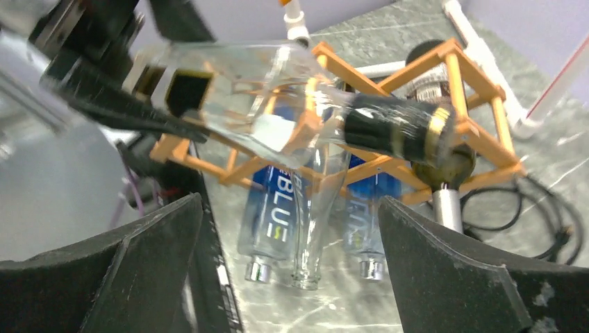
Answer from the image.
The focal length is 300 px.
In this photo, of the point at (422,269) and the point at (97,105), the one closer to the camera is the point at (422,269).
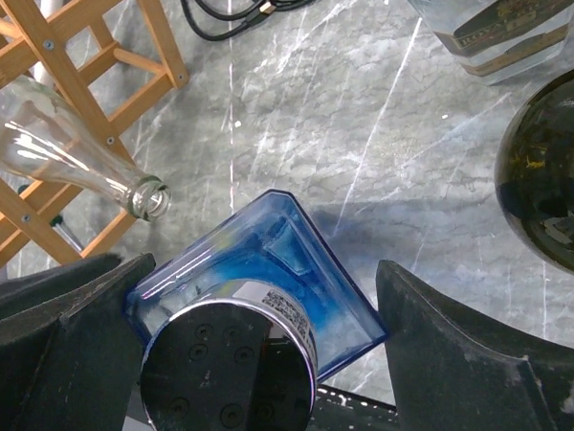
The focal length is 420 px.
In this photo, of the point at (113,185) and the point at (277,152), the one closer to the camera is the point at (113,185).
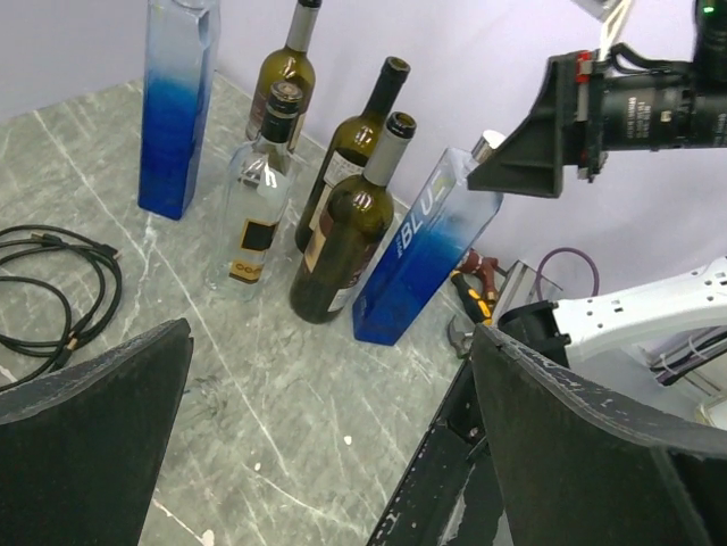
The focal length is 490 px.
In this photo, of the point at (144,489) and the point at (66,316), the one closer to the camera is the point at (144,489).
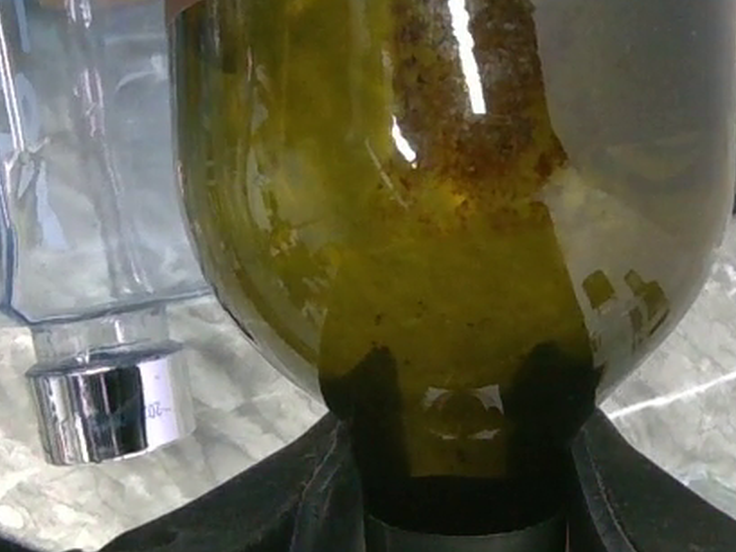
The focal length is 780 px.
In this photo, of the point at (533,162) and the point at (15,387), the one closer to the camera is the point at (533,162).
